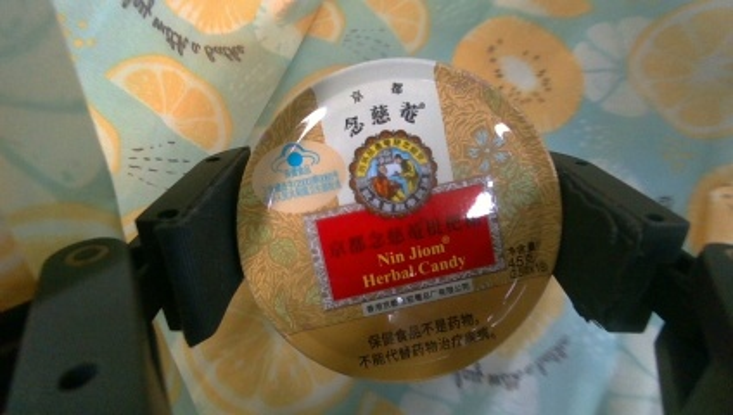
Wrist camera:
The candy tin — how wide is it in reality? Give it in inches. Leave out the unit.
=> 2.7
